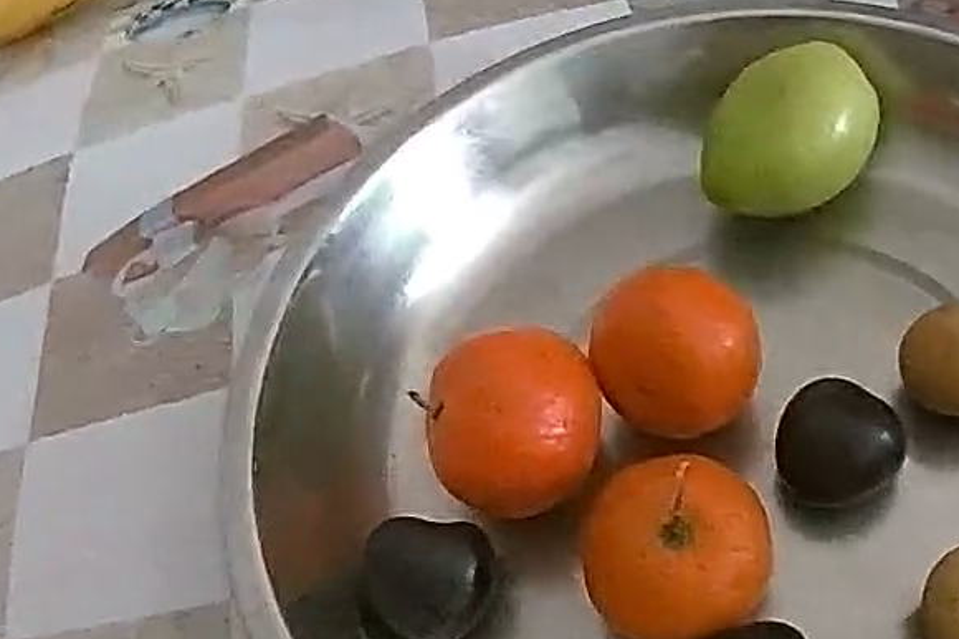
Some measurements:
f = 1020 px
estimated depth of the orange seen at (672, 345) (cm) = 20.3
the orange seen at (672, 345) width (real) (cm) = 3.5
